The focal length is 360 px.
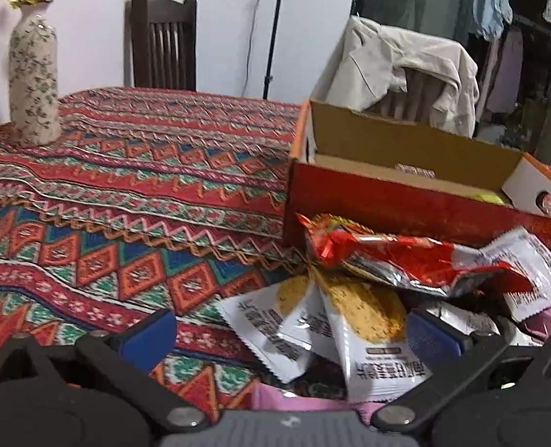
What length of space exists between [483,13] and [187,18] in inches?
84.78

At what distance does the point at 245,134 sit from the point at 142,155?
0.529 ft

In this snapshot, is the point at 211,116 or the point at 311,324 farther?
the point at 211,116

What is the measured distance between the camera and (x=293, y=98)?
6.100 ft

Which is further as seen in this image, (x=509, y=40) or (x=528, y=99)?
(x=528, y=99)

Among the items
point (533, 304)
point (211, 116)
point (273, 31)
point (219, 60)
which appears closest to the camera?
point (533, 304)

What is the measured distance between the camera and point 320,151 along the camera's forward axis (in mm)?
468

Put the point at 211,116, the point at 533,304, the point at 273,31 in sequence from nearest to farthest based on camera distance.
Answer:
the point at 533,304 → the point at 211,116 → the point at 273,31

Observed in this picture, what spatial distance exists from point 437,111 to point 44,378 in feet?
4.29

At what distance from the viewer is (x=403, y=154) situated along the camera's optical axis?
45.7 cm

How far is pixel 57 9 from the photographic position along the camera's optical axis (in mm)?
487

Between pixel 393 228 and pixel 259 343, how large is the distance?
5.52 inches

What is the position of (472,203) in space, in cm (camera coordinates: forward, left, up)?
(24.0, -14.6, 1.5)

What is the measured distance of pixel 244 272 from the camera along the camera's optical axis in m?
0.25

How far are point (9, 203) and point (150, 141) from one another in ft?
0.70

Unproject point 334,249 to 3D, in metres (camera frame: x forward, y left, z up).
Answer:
(0.177, -0.029, -0.013)

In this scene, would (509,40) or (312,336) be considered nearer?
(312,336)

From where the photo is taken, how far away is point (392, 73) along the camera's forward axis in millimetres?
1116

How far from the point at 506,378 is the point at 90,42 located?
831 mm

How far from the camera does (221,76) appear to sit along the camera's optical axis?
4.915ft

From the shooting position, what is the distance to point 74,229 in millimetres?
261

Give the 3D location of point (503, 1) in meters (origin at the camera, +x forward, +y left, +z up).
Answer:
(1.849, -1.635, 1.621)

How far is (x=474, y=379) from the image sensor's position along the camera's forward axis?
0.224ft
